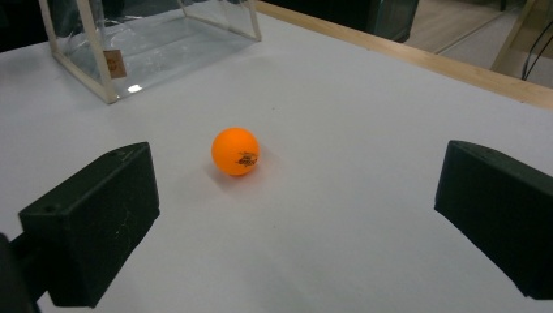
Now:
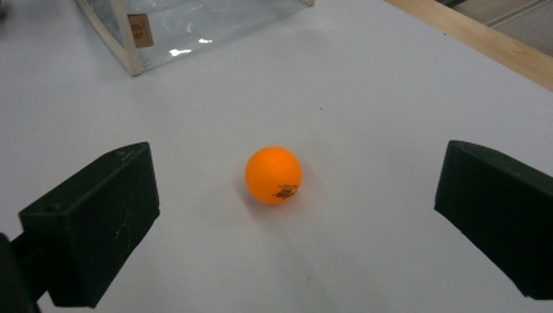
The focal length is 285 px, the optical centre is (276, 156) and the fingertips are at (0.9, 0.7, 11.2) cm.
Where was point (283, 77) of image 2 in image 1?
[240, 91]
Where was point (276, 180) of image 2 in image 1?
[236, 148]
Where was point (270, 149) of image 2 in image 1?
[230, 129]
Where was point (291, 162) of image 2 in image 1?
[249, 137]
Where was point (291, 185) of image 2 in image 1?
[250, 153]
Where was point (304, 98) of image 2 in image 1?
[259, 103]
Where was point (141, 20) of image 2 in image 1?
[115, 54]
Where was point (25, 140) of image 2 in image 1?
[11, 160]
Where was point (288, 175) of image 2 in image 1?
[247, 145]
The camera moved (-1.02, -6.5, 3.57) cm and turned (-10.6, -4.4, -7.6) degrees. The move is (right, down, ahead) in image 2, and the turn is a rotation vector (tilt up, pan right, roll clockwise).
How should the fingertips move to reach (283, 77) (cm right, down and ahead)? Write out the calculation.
In image 1: (240, 91)
Lens distortion: small
Corrected for the turn = (240, 91) rotated by (10.6, 4.4, 7.6) degrees = (274, 30)
Shift in y = 30 - 77 = -47 px
Pixels from centre = 30 - 156 = -126 px
Depth = (focal length * move down - pixels from centre * move ahead) / shift = (285 * (-6.5) - (-126) * 3.57) / (-47) = (-1852.5 - (-449.82)) / (-47) = -1402.68 / (-47) = 29.8 cm
Right of the camera = (x - centre x) * depth / focal length = (283 - 276) * 29.8 / 285 = 0.7 cm
Down from the camera = (y - centre y) * depth / focal length = (77 - 156) * 29.8 / 285 = -8.3 cm
Offset = (right, down, depth) - fingertips = (0.7, -8.3, 29.8) - (0.9, 0.7, 11.2) = (-0.2, -9.0, 18.6) cm
Would the fingertips close on that exact spot? no
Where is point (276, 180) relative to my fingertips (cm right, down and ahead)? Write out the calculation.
In image 1: (236, 148)
Lens distortion: small
Corrected for the turn = (236, 148) rotated by (10.6, 4.4, 7.6) degrees = (262, 91)
Shift in y = 91 - 180 = -89 px
Pixels from centre = 91 - 156 = -65 px
Depth = (focal length * move down - pixels from centre * move ahead) / shift = (285 * (-6.5) - (-65) * 3.57) / (-89) = (-1852.5 - (-232.05)) / (-89) = -1620.45 / (-89) = 18.2 cm
Right of the camera = (x - centre x) * depth / focal length = (276 - 276) * 18.2 / 285 = 0.0 cm
Down from the camera = (y - centre y) * depth / focal length = (180 - 156) * 18.2 / 285 = 1.5 cm
Offset = (right, down, depth) - fingertips = (0.0, 1.5, 18.2) - (0.9, 0.7, 11.2) = (-0.9, 0.8, 7.0) cm
Would the fingertips close on that exact spot? no
